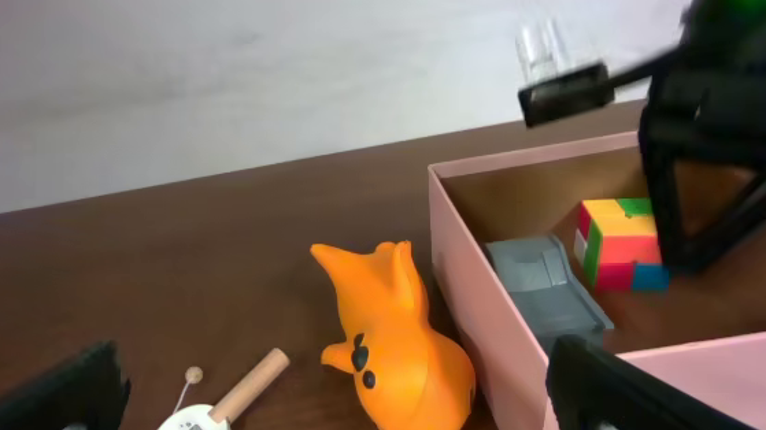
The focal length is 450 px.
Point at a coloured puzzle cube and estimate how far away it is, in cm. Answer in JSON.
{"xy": [615, 236], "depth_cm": 30.9}
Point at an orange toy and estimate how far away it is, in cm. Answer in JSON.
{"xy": [409, 366], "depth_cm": 22.3}
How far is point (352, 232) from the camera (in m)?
0.448
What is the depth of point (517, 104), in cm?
62.9
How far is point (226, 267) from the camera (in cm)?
42.6
